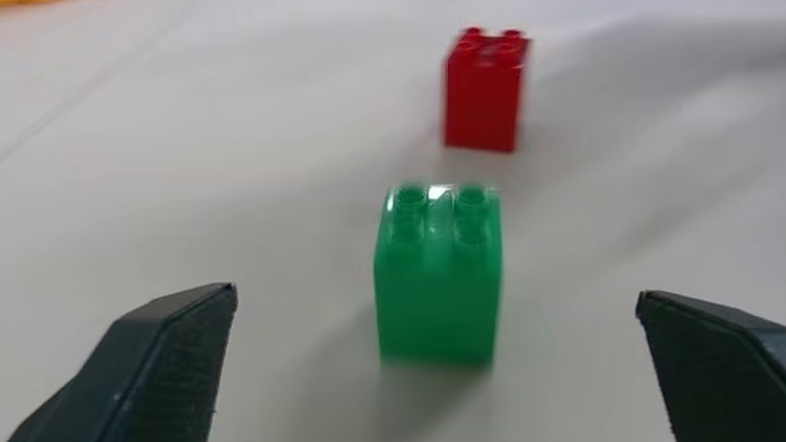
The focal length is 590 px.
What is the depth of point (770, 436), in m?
0.071
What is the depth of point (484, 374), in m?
0.164
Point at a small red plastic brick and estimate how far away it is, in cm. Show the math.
Location: (484, 64)
Edges: (474, 148), (490, 36)
Size in the image = √((490 - 474)² + (148 - 36)²) = 113 px
True size ≈ 4.9 cm
Depth = focal length · true size / size in the image = 590 · 4.9 / 113 = 25.6 cm
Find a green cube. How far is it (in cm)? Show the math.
Location: (438, 254)
Edges: (374, 272), (501, 275)
Size in the image = √((501 - 374)² + (275 - 272)²) = 127 px
True size ≈ 3.2 cm
Depth = focal length · true size / size in the image = 590 · 3.2 / 127 = 14.9 cm
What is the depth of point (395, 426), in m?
0.154
